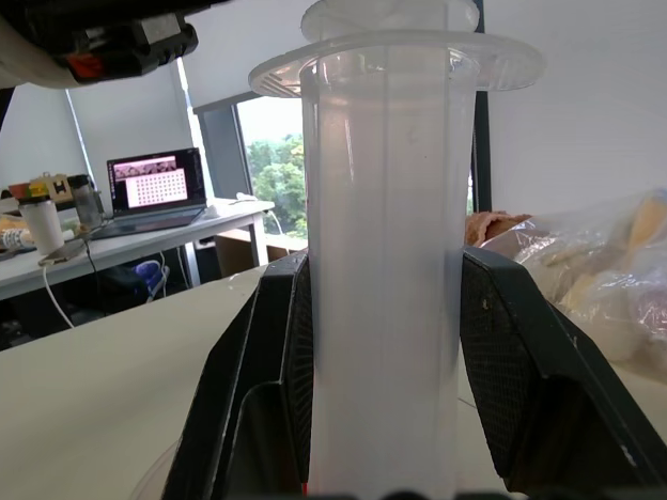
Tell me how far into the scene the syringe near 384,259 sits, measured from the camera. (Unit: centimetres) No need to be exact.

8 centimeters.

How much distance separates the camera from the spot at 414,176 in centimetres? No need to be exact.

8 centimeters.

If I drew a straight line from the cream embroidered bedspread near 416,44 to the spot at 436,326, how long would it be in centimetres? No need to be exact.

I don't see any cream embroidered bedspread in this image.

